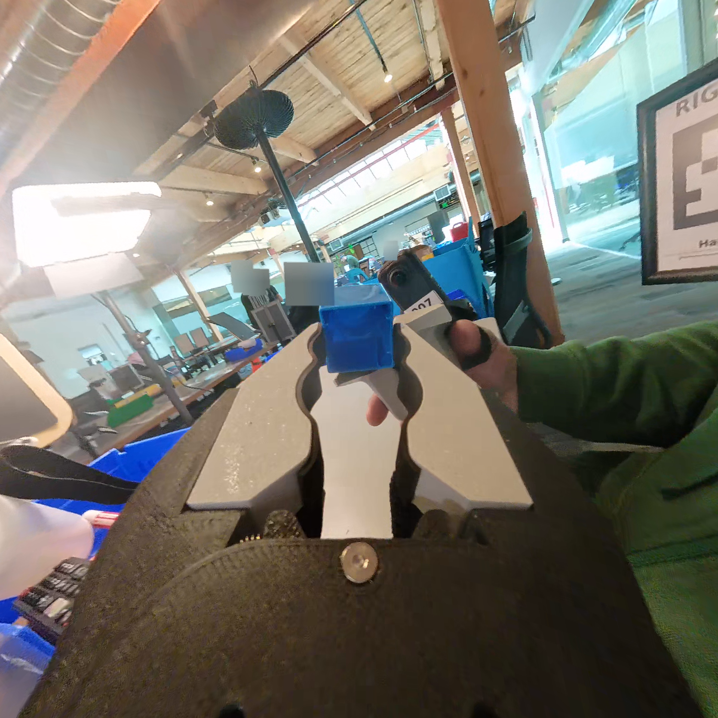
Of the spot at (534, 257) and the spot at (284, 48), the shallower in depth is the spot at (534, 257).
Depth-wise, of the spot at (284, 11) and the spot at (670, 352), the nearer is the spot at (670, 352).
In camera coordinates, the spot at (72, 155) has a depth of 2.35 metres.
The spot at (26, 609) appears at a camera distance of 0.22 metres.
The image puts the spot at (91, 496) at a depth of 0.28 metres.
